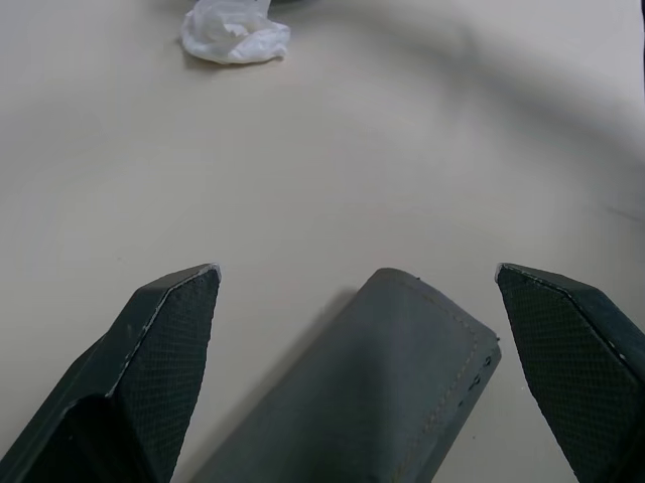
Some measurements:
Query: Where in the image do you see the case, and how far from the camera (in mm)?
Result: <384, 393>, 131 mm
